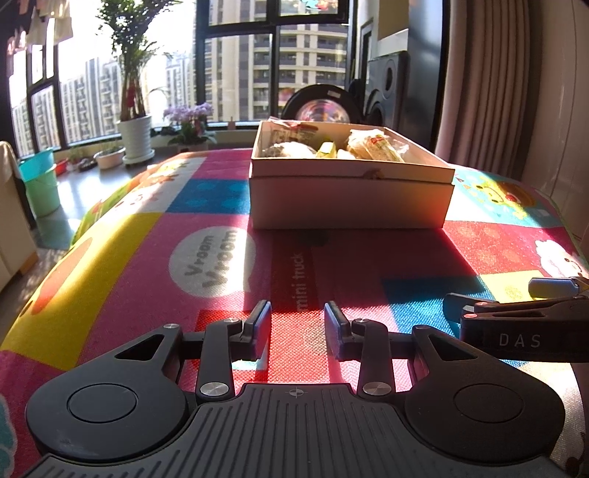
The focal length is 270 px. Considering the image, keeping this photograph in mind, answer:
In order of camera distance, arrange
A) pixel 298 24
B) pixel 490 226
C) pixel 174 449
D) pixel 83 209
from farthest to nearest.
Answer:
pixel 298 24
pixel 83 209
pixel 490 226
pixel 174 449

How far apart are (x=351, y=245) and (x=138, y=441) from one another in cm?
22.4

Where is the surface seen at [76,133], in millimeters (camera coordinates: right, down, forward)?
(-2609, -1302, 2307)

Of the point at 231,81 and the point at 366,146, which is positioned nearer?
the point at 366,146

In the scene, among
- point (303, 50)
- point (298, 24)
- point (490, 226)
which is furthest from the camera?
point (303, 50)

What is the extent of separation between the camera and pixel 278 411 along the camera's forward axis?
5.3 centimetres

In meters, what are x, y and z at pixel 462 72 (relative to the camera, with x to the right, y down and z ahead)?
(0.429, -0.441, 0.513)

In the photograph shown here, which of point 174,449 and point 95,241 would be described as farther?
point 95,241

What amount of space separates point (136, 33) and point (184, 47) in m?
0.515

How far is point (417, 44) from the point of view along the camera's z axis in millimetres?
723

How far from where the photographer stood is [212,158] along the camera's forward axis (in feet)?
1.403

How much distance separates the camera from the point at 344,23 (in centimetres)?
159.4

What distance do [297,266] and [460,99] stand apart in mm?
680

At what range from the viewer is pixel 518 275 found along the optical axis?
8.23 inches

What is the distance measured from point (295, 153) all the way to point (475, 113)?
0.585 meters

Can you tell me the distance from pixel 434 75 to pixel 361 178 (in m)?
0.708

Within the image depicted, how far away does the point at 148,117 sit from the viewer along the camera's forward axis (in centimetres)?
193.4

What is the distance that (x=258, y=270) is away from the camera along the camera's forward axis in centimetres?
21.3

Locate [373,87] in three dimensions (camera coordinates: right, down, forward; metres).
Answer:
(0.408, -0.817, 1.244)

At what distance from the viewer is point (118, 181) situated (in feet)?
5.912

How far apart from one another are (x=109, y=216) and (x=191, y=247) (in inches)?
5.80

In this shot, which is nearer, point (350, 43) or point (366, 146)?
point (366, 146)

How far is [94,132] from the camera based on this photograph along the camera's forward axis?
7.669 ft
